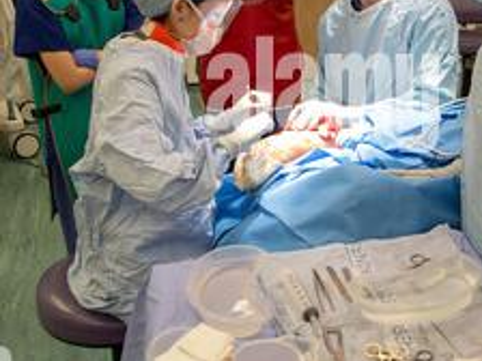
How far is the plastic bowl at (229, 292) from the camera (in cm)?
133.5
